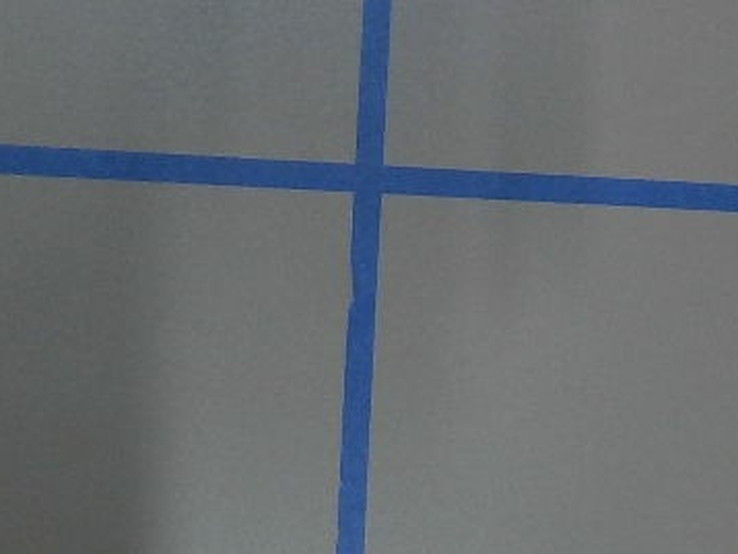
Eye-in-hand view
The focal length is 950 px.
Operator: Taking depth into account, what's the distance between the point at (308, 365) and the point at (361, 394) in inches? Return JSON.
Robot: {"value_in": 0.8}
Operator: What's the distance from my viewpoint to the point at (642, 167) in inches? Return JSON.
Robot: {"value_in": 13.4}
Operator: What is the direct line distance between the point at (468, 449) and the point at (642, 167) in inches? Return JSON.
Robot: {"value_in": 4.6}
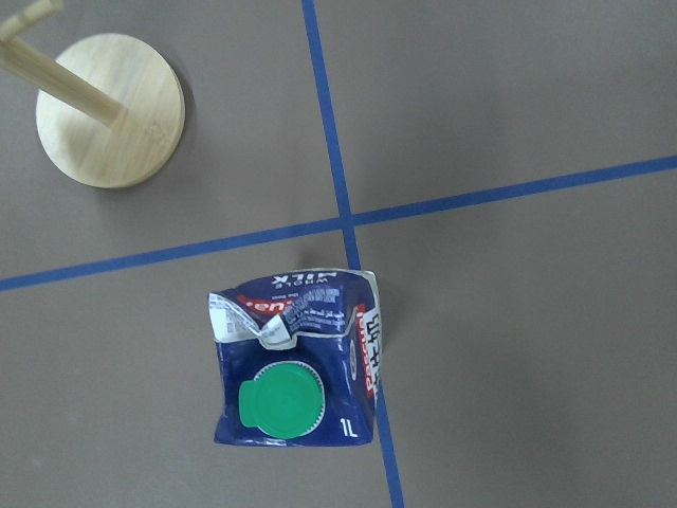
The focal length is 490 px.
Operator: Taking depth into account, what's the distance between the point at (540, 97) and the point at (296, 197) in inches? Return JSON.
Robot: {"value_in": 8.4}
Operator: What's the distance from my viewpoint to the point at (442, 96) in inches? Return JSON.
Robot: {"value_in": 15.9}
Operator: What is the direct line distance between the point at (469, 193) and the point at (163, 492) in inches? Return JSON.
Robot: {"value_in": 14.2}
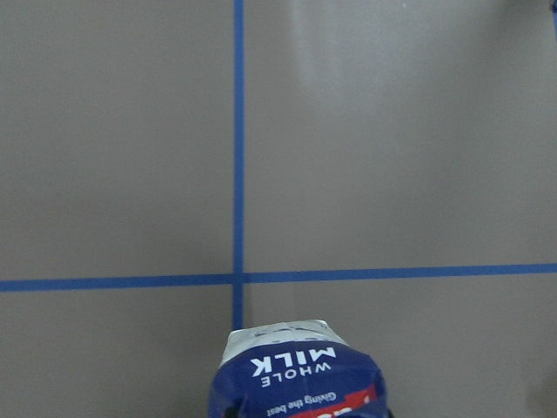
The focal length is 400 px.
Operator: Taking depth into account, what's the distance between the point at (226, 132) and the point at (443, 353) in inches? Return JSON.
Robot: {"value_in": 12.2}
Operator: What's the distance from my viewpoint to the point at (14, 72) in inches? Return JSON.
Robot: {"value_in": 15.1}
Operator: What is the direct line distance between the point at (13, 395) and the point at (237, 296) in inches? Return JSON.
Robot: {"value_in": 7.9}
